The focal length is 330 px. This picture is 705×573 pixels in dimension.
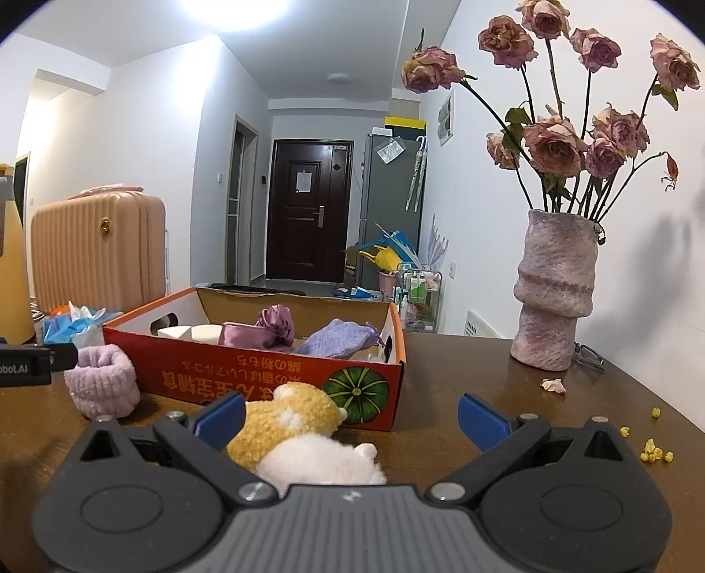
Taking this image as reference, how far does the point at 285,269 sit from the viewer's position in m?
4.85

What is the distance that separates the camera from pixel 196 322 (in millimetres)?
479

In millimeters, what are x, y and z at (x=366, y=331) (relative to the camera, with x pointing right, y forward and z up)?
(14, 357, -14)

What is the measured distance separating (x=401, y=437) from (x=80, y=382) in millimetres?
309

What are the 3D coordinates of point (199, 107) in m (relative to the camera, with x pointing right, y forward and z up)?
(-1.321, 2.166, 1.807)

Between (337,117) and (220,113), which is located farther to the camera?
(337,117)

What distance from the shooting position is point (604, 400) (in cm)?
34.8

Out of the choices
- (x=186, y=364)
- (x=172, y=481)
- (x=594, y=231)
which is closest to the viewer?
(x=172, y=481)

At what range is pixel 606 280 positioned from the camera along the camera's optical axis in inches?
20.74

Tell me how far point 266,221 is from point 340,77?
236.3 centimetres

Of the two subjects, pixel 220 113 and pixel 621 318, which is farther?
pixel 220 113

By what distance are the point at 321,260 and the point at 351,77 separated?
264.5 centimetres

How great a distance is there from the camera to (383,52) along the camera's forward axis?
243.3cm

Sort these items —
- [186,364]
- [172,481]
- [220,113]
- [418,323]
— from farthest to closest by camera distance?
[220,113]
[418,323]
[186,364]
[172,481]

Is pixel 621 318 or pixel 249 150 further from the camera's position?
pixel 249 150

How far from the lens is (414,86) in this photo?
0.30m

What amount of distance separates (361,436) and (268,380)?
9.8 cm

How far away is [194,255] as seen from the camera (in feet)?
8.60

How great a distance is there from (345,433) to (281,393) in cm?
7.9

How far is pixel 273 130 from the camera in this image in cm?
419.1

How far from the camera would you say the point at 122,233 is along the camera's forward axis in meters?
0.42

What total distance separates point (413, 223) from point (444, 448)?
9.340 ft

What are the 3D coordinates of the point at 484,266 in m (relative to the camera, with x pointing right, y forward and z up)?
(0.561, 1.324, 0.222)
